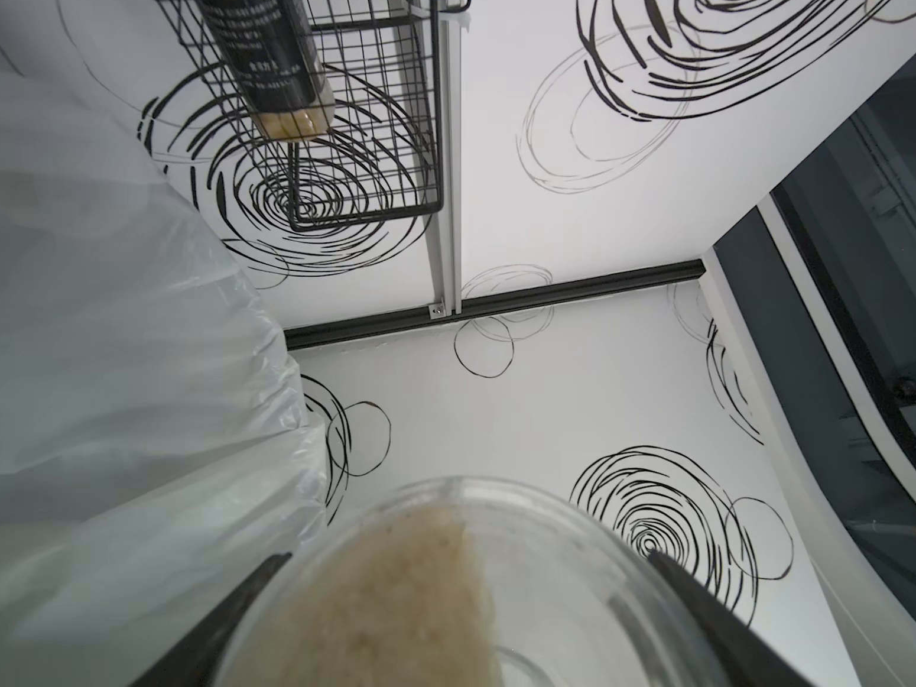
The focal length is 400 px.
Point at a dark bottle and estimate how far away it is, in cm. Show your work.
Pixel: (263, 51)
Endpoints: (230, 68), (309, 29)
Size in the image = sqrt((309 - 230)**2 + (68 - 29)**2) = 88 px
Physical size ~ 3.4 cm
Depth = focal length * physical size / size in the image = 400 * 3.4 / 88 = 15.5 cm
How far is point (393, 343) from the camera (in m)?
0.77
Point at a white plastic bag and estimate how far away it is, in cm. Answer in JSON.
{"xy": [85, 346], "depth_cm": 17.0}
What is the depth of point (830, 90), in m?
0.46
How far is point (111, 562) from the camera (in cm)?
18.8
